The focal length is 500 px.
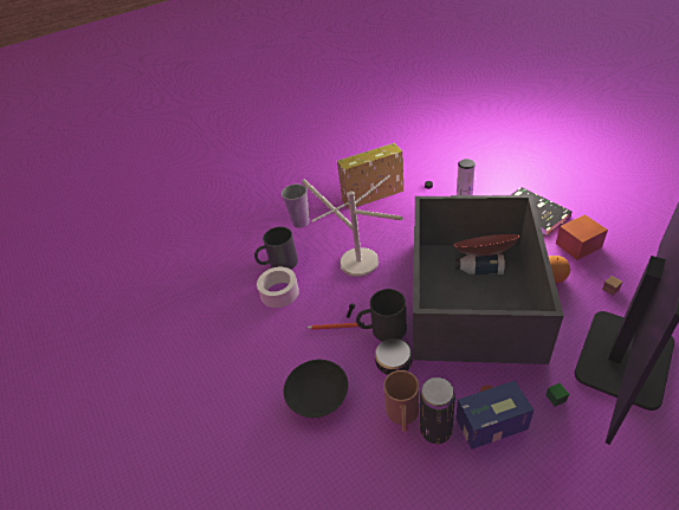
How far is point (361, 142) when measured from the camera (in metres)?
1.87

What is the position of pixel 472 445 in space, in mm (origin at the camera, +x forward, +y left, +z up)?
(978, -261, -374)

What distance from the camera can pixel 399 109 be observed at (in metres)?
2.02

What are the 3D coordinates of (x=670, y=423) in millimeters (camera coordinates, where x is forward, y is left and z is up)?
(980, -657, -334)

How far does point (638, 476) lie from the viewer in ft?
3.01

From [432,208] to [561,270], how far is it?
357 millimetres

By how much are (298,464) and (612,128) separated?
61.18 inches

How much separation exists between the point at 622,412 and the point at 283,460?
63.3 cm

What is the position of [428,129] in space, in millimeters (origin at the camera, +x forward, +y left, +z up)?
(1882, -338, 475)

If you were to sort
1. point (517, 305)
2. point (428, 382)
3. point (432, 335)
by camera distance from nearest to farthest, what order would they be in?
point (428, 382)
point (432, 335)
point (517, 305)

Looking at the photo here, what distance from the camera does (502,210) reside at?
1.30 meters

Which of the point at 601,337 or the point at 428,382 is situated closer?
the point at 428,382

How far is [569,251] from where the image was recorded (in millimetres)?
1332

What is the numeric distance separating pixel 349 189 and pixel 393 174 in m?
0.15

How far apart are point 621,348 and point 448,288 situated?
1.365ft

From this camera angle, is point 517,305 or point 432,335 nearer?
point 432,335

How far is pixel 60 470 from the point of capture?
3.482 feet

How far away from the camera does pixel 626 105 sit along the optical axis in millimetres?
1850

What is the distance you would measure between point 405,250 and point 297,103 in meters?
1.04

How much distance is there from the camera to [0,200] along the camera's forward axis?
1850mm

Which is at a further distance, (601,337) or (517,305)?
(517,305)

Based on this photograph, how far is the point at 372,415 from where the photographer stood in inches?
41.99

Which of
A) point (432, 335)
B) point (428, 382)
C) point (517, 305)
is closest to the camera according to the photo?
point (428, 382)
